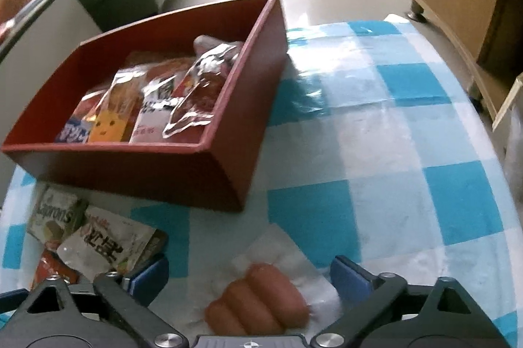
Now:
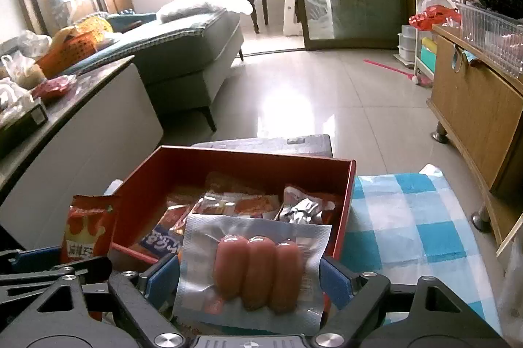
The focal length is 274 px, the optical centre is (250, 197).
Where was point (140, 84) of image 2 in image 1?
[78, 5]
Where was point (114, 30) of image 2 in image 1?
out of view
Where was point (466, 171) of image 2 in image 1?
[449, 50]
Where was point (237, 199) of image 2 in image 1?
[149, 68]
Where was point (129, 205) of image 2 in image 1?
[49, 110]
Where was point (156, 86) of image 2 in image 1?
[99, 6]
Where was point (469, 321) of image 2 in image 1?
on the gripper
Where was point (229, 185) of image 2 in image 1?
[146, 59]
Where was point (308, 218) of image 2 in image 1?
[220, 61]
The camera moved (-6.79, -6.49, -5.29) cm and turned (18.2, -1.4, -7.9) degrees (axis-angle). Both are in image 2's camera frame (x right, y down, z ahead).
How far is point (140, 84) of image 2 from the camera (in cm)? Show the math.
Match in image 1: (78, 5)
Lens distortion: too large to triangulate
Estimated depth: about 71.3 cm
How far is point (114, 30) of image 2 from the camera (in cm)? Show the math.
Match in image 1: out of view, so can't triangulate
Estimated depth: about 126.7 cm
